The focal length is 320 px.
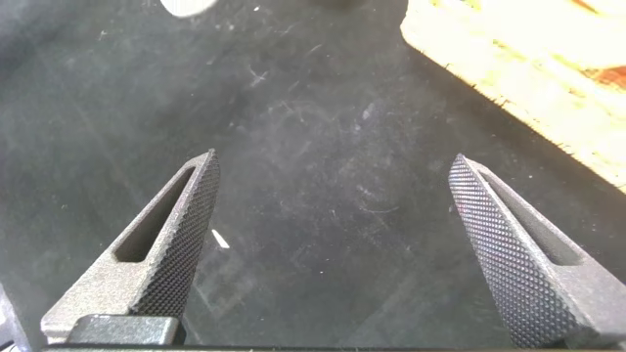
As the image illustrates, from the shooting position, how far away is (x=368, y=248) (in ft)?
0.878

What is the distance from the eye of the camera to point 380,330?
246 mm

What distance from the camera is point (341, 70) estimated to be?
325mm

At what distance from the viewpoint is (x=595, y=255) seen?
242 mm

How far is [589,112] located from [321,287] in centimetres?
23.9

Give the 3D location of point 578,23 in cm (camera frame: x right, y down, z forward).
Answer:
(20.2, -11.7, 23.7)

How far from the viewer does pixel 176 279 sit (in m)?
0.091

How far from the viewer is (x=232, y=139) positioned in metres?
0.319

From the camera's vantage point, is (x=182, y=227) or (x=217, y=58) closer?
(x=182, y=227)

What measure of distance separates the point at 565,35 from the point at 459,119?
0.095 m

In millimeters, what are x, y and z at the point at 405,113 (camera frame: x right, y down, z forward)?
(89, -62, 301)

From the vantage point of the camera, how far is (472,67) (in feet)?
0.932

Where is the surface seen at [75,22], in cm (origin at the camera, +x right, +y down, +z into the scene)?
(-30.6, -20.5, 40.9)

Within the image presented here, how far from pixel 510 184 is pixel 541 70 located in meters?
0.092

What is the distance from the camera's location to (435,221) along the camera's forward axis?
267mm

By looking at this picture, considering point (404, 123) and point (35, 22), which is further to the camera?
point (35, 22)

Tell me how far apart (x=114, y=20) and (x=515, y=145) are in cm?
48.0

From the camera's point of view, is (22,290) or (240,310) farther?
(22,290)

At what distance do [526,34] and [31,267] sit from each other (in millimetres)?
493

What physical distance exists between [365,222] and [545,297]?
0.649 ft

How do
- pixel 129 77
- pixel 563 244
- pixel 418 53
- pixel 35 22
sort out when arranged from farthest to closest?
1. pixel 35 22
2. pixel 129 77
3. pixel 418 53
4. pixel 563 244

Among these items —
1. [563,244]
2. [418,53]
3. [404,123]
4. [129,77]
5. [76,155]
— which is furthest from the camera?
[129,77]

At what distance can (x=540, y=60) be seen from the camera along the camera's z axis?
0.226m
